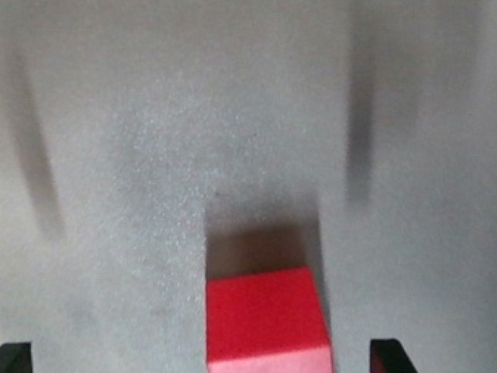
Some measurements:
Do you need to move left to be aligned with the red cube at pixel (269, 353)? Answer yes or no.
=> no
